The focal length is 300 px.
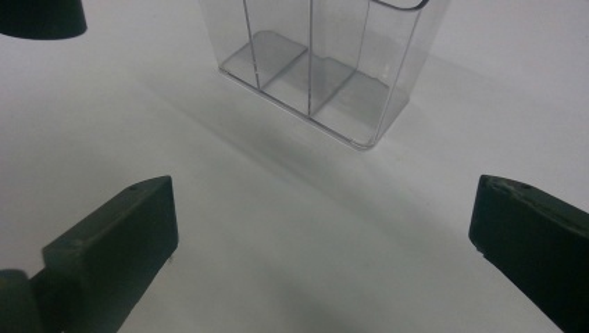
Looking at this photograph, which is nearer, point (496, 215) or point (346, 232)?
point (496, 215)

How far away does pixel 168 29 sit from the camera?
24.5cm

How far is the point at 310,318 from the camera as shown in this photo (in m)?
0.13

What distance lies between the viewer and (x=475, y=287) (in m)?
0.14

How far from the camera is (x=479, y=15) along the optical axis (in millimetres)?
247

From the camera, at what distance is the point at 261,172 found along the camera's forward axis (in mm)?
170

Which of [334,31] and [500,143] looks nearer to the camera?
[334,31]

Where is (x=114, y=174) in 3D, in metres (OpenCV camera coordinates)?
(-0.102, 0.005, 0.172)

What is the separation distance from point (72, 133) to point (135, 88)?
49 millimetres

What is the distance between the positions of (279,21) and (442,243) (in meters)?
0.13

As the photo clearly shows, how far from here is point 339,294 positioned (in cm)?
13.5

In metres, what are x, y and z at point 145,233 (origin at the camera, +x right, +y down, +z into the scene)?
(-0.037, 0.017, 0.074)

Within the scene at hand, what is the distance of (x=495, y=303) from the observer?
0.432 feet

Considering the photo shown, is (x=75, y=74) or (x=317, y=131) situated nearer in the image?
(x=317, y=131)

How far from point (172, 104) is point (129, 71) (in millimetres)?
52

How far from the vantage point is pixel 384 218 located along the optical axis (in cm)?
15.4

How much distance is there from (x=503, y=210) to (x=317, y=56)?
0.334 feet
